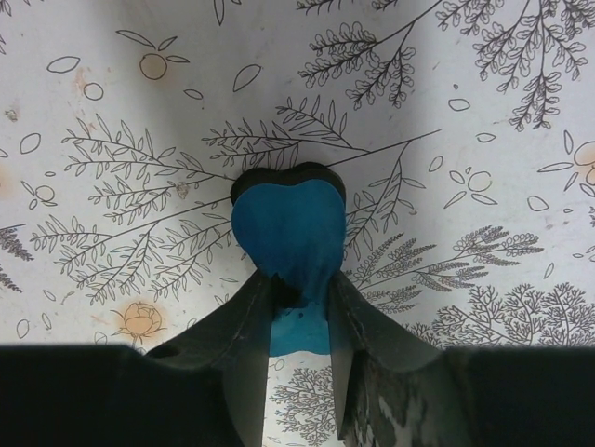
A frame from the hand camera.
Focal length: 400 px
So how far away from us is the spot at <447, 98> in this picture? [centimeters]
About 12.8 centimeters from the camera.
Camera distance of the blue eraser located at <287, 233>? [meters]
Depth: 0.126 meters.
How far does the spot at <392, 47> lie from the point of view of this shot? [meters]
Roughly 0.122 meters from the viewpoint.
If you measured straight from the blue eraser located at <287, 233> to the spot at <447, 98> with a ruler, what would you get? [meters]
My estimate is 0.067 meters.
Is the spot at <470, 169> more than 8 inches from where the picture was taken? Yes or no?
no
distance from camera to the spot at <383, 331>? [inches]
3.4 inches, roughly.
